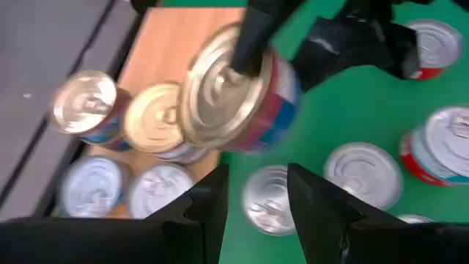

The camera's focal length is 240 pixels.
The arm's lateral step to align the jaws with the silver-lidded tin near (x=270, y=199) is three centimetres to the right.
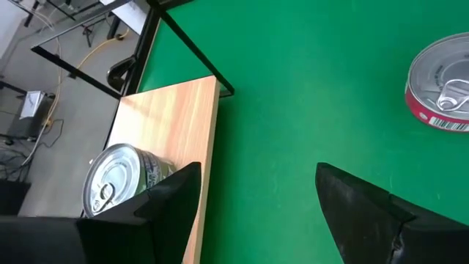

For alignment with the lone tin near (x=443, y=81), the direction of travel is right.
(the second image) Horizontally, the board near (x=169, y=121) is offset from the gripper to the left.
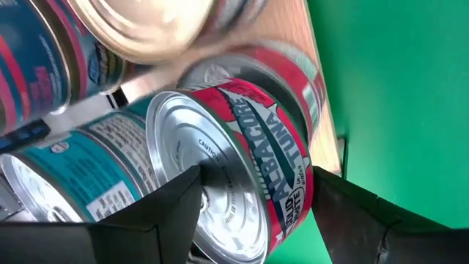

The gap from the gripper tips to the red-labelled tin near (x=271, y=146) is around three centimetres.
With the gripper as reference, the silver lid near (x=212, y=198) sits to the left.
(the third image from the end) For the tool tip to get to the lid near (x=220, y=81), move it two centimetres to the left, four centimetres up and five centimetres forward.
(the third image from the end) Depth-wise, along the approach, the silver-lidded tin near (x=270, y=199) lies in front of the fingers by sixteen centimetres.
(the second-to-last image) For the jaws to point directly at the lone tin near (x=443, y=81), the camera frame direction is up.
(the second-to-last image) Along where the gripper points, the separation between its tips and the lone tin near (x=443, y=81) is eleven centimetres.
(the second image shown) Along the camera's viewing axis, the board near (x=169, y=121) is thirty-three centimetres out.
